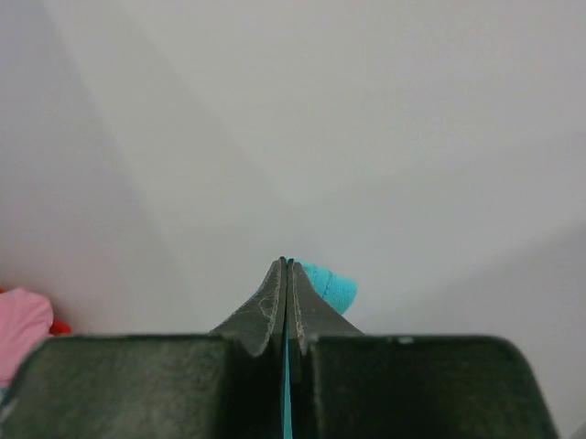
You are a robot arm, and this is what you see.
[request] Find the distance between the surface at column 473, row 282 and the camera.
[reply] 518 millimeters from the camera.
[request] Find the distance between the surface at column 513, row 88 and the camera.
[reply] 434 millimeters from the camera.
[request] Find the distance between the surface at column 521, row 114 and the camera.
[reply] 439 millimeters from the camera.
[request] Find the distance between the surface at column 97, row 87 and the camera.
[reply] 598 millimeters from the camera.
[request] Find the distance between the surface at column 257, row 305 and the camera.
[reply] 97 millimeters from the camera.
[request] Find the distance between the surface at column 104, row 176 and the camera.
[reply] 653 millimeters from the camera.
